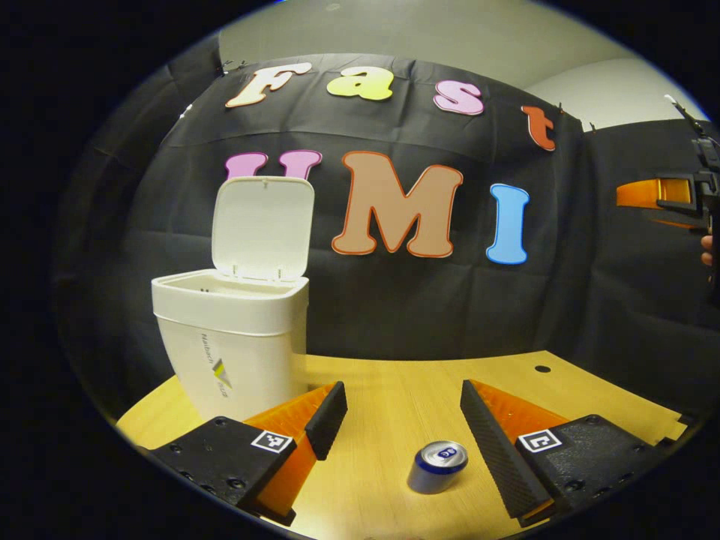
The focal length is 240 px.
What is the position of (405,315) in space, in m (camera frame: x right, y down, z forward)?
(0.125, 0.146, 0.648)

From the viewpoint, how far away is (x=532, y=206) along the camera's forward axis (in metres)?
0.575

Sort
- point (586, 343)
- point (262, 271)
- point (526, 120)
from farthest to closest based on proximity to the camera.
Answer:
point (526, 120) → point (586, 343) → point (262, 271)

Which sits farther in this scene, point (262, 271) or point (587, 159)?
point (587, 159)

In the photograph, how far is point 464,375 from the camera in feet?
1.743

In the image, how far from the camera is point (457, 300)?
2.089 ft

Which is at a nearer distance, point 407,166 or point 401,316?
point 407,166

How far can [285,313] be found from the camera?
0.254 meters

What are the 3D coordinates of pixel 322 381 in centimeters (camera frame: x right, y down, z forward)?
(-10.3, 30.2, 51.2)

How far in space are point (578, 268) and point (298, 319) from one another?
0.799 m

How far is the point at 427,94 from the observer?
0.548 metres

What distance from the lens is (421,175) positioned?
57.1 cm

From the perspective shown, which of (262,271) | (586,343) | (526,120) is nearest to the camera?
(262,271)

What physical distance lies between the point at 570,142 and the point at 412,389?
1.092 m

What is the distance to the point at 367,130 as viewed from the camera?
567mm

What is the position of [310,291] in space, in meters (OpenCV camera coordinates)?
(-0.134, 0.064, 0.629)

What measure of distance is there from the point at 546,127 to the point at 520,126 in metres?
0.153

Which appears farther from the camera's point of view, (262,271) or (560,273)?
(560,273)

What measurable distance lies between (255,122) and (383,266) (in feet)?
2.199

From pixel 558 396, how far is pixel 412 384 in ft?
1.240

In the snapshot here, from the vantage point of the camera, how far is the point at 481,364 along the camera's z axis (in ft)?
1.918

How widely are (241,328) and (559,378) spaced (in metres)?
0.741

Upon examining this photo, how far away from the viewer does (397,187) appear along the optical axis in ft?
1.844
